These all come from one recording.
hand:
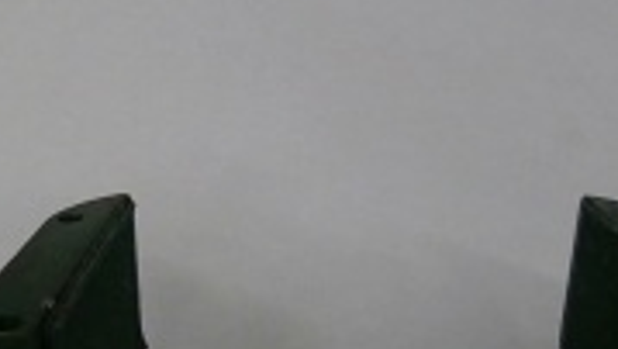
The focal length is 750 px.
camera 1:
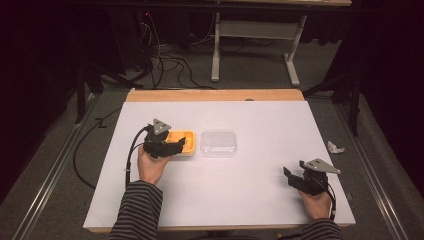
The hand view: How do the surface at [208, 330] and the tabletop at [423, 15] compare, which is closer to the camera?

the surface at [208, 330]

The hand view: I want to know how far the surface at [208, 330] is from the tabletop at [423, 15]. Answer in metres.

0.097 metres

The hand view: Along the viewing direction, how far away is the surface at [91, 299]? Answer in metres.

0.077 metres

